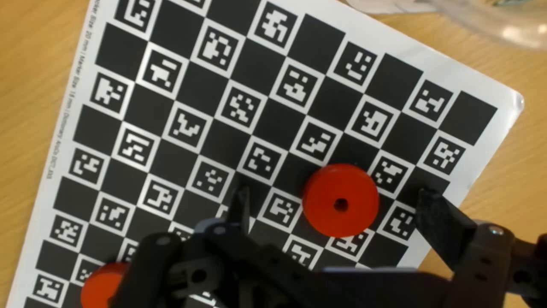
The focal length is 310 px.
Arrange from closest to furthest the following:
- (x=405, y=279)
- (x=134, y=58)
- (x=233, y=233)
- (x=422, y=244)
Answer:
(x=405, y=279) → (x=233, y=233) → (x=134, y=58) → (x=422, y=244)

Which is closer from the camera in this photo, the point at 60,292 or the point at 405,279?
the point at 405,279

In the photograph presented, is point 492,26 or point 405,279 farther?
point 492,26

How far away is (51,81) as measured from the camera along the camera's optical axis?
0.154 m

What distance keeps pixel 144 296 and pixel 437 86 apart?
0.472 feet

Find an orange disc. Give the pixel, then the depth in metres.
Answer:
(340, 220), 0.152 metres

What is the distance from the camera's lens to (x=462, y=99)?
14.6cm

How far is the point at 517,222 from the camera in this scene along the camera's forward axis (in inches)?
7.42

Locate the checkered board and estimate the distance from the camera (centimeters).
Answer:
(508,100), 14.6 centimeters

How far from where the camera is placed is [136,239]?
0.169 m

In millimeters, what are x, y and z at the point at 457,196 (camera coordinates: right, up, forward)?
(92, -21, 158)

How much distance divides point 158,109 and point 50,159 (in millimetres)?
63

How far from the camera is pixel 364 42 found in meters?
0.141

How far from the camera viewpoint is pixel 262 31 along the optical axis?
140 millimetres

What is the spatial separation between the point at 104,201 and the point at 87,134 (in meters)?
0.035

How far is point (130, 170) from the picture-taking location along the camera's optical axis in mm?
159

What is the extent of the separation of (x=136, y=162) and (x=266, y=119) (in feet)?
0.226

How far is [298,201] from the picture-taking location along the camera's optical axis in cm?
16.1

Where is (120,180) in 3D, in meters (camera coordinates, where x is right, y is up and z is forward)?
(-0.079, -0.013, 0.160)
